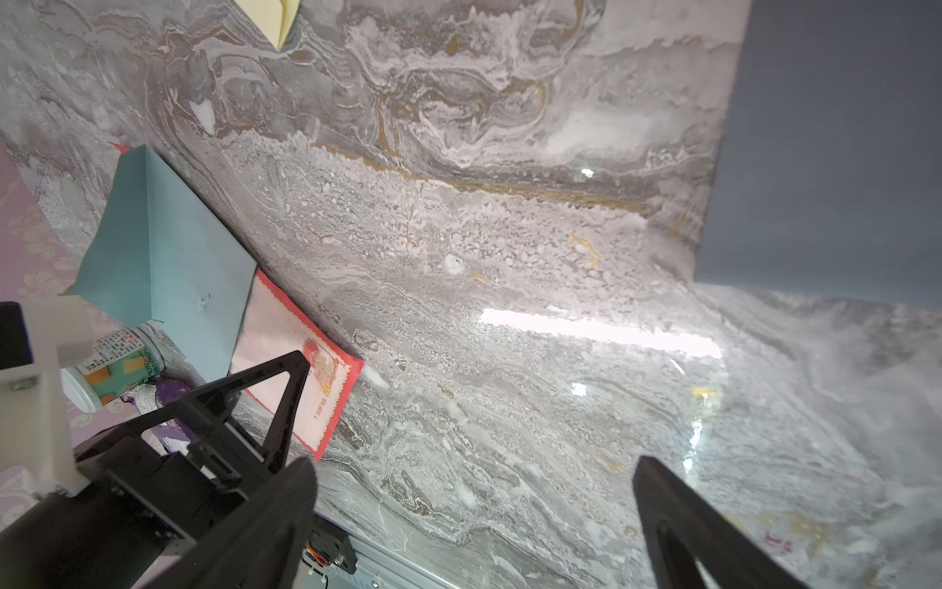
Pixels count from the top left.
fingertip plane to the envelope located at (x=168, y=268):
8.3 inches
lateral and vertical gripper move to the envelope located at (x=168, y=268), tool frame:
left 10.9 inches and down 1.2 inches
